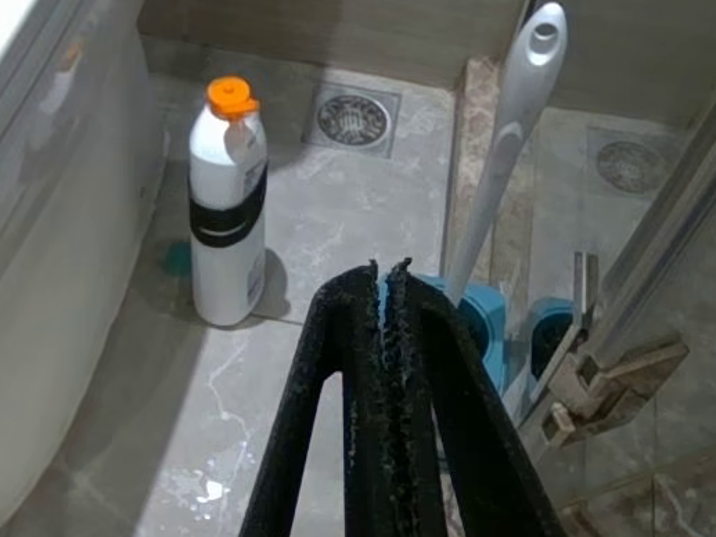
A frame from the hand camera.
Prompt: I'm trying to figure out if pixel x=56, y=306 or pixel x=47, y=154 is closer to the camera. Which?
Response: Pixel x=47, y=154

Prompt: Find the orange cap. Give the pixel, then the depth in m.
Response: x=229, y=96, 0.593 m

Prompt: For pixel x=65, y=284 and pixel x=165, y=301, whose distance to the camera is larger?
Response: Pixel x=165, y=301

